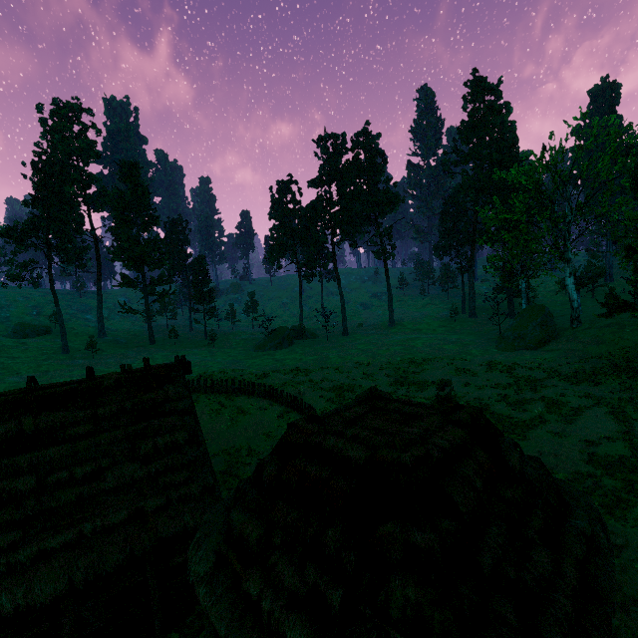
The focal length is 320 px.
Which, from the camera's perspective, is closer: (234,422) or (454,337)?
(234,422)

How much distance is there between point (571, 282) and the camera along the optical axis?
122ft

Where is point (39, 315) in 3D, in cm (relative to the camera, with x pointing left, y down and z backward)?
(5939, -74, -6775)

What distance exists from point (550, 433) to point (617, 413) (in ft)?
17.4

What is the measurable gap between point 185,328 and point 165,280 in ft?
55.3

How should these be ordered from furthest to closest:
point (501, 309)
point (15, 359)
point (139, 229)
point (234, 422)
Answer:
point (501, 309) > point (139, 229) > point (15, 359) > point (234, 422)

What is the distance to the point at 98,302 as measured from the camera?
61.3 m

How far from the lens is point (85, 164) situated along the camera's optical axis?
6006 centimetres

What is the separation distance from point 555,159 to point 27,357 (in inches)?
2886

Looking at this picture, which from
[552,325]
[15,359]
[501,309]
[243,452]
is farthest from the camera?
[501,309]

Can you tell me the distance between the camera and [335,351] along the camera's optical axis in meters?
45.8

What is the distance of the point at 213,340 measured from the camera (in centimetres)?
5844

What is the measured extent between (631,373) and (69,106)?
8333 centimetres

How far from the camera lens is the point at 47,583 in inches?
328

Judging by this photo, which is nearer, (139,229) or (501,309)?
(139,229)

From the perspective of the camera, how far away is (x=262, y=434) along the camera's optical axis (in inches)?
907

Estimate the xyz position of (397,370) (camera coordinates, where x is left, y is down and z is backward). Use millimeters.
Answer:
(-8371, 5492, -34125)

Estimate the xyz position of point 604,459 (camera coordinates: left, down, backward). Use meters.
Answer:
(-13.24, 6.49, -14.79)

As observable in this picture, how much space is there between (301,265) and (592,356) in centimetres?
4076

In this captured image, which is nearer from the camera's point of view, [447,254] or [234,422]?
[234,422]

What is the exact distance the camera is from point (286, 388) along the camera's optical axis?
28141 mm

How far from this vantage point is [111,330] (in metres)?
67.2

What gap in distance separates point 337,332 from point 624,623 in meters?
55.1
